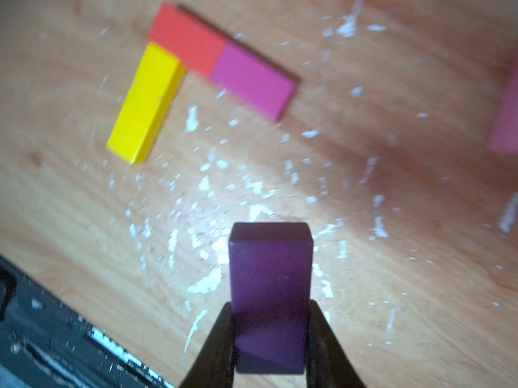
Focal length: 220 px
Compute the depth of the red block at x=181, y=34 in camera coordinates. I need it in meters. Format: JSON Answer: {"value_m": 0.172}
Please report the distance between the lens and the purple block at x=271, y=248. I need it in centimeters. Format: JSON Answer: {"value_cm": 7.6}
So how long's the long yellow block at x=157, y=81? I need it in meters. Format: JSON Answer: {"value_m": 0.092}
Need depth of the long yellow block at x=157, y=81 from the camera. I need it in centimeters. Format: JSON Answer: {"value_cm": 18.1}
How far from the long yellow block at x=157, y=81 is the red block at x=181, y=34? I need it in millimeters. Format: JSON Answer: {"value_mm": 39}
